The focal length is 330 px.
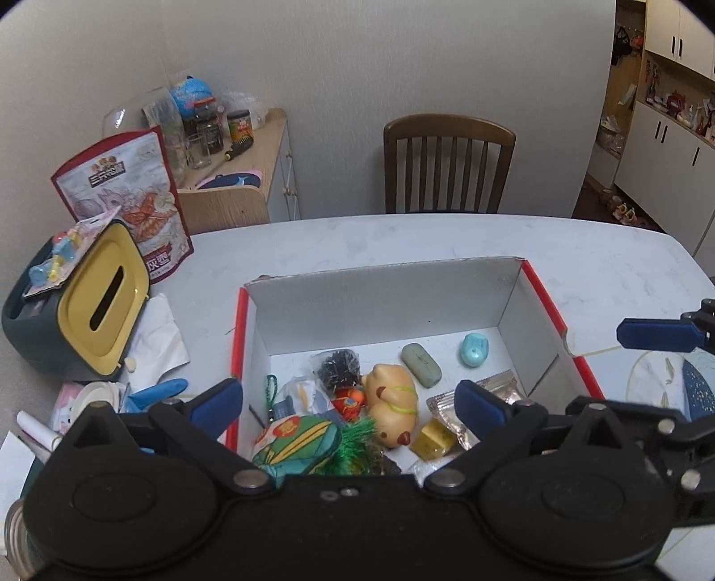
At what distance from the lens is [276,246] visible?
0.499m

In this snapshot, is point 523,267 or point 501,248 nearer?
point 523,267

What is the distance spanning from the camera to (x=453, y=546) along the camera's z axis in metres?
0.040

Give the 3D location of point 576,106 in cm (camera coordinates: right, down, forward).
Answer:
(90.3, -79.2, 92.1)

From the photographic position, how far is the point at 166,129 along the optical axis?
57.9 cm

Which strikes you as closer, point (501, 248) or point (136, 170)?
point (136, 170)

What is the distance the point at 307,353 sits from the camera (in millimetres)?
363

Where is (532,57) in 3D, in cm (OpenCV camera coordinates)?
(64.1, -87.2, 79.6)

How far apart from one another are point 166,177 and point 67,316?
23.6 centimetres

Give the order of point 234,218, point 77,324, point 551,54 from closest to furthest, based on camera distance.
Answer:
1. point 77,324
2. point 234,218
3. point 551,54

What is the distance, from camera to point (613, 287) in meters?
0.419

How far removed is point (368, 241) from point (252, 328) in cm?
27.5

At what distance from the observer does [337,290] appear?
1.009 ft

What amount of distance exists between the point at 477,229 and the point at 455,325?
0.759 feet

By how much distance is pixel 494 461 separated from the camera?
2.47 inches

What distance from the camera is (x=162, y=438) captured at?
0.075 metres

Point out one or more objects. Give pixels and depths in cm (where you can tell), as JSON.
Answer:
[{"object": "red-and-white snack bag", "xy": [125, 201]}, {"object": "green bar", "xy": [421, 364], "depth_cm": 33.0}, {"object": "yellow pig toy", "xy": [393, 402], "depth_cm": 27.3}, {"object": "silver foil packet", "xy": [503, 388]}, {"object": "yellow-lidded tissue box", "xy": [96, 299], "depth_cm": 30.1}, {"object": "green pouch", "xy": [296, 439], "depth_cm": 21.0}]

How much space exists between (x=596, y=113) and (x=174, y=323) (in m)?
1.594
